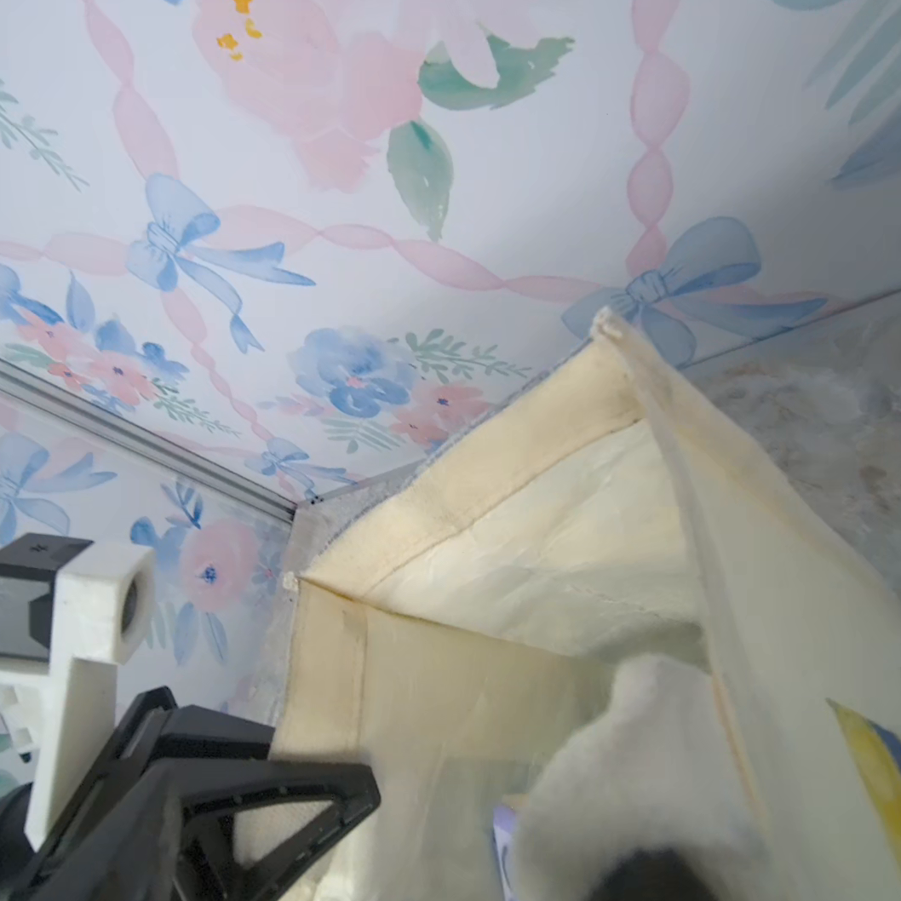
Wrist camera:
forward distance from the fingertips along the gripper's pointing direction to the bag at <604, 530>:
9.6 centimetres
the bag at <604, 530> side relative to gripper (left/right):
Right
